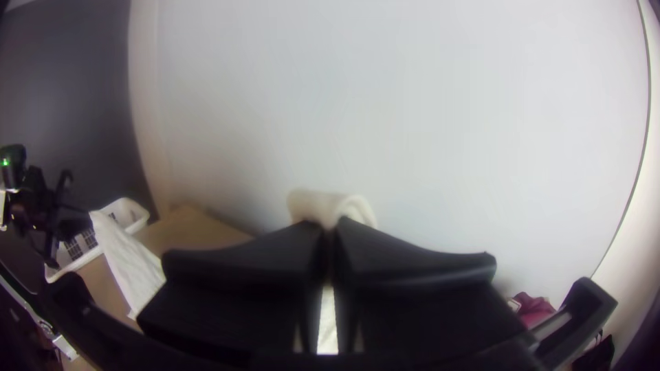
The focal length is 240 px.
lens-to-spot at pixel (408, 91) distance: 45.1 cm
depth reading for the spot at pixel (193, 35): 66.5 cm
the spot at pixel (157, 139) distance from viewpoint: 100.3 cm
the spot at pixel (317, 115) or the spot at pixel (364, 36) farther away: the spot at pixel (317, 115)
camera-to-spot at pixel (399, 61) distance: 43.8 cm
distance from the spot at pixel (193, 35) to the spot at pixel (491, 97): 92.2 cm
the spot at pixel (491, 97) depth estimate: 38.0 cm
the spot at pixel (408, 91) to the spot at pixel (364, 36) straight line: 14.9 cm
